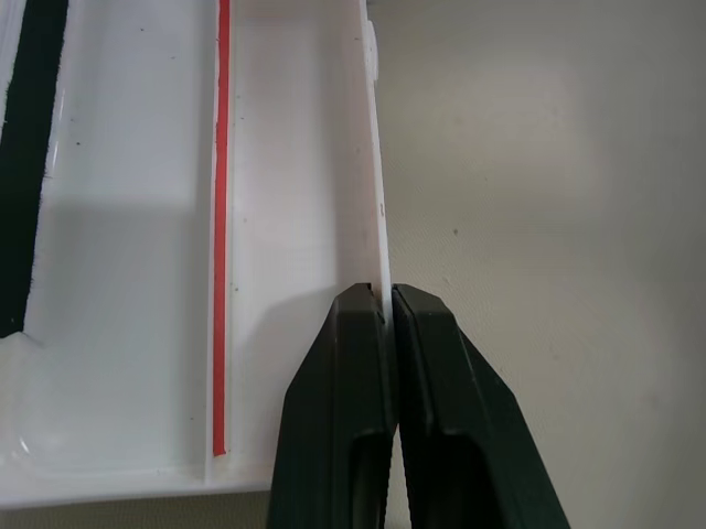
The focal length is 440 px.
Question: Check: the spot at (221, 294) nearer than 3 inches to camera?
a: No
b: Yes
Answer: a

Question: Check: the spot at (270, 192) nearer than 2.2 inches to camera?
a: Yes
b: No
Answer: b

Question: Check: the spot at (174, 52) nearer than 10 inches to camera?
a: Yes
b: No
Answer: a

Question: Check: the spot at (576, 301) nearer than 2 inches to camera?
a: No
b: Yes
Answer: a

